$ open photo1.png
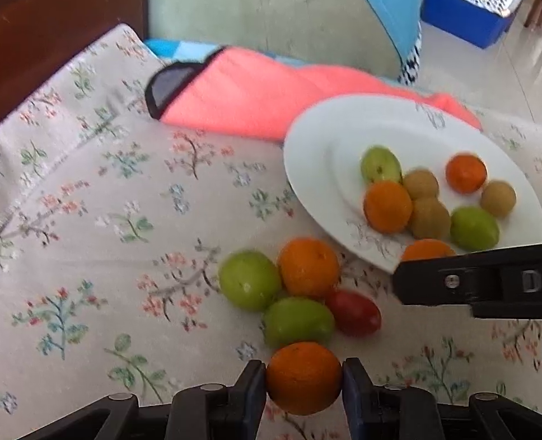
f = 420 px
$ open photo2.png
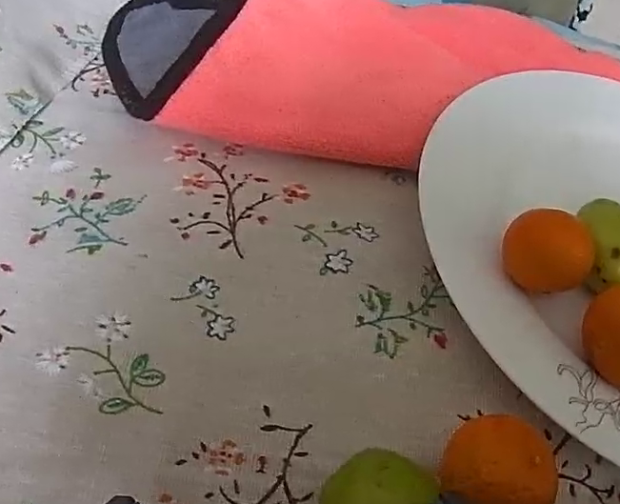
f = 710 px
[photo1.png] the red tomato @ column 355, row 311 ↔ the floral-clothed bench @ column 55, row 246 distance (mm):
185
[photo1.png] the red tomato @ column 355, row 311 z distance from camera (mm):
207
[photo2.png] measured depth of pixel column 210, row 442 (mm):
193
